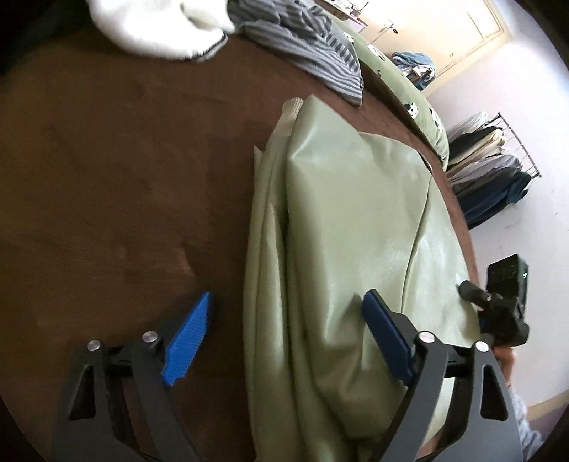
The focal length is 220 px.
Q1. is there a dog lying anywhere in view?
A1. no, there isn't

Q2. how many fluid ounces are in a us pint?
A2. there are 16 fluid ounces in a us pint.

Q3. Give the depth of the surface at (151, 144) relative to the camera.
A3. approx. 12.4 centimeters

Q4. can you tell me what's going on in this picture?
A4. a pale green piece of clothing is spread on a brown surface, with gripper fingers in front, another handheld device at the right, and more clothes in the background.

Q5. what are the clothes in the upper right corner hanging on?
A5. a rack on the wall

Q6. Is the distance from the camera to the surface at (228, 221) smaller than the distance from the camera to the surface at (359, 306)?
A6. no

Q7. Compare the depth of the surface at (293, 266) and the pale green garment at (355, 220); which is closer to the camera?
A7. the surface at (293, 266)

